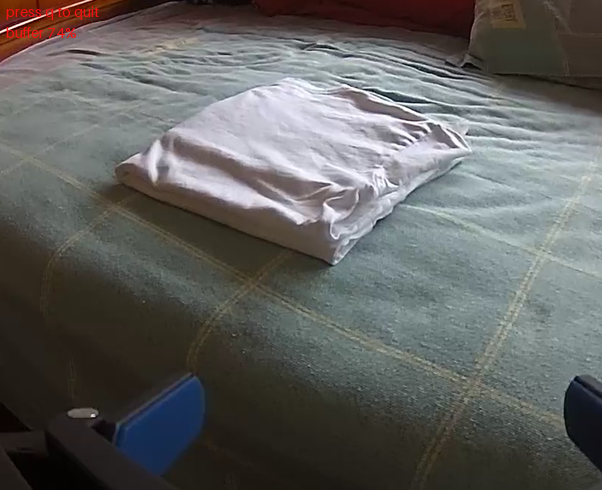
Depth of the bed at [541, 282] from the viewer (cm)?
36.6 centimetres
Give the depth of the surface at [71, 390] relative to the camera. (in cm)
44.2 centimetres
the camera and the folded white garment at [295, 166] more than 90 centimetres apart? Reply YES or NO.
NO
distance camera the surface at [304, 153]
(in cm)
48.8 centimetres
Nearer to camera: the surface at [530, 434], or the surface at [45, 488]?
The surface at [45, 488]
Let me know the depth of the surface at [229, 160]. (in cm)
47.0 centimetres
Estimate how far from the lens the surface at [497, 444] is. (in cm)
27.2 centimetres
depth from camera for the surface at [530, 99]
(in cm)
68.9 centimetres
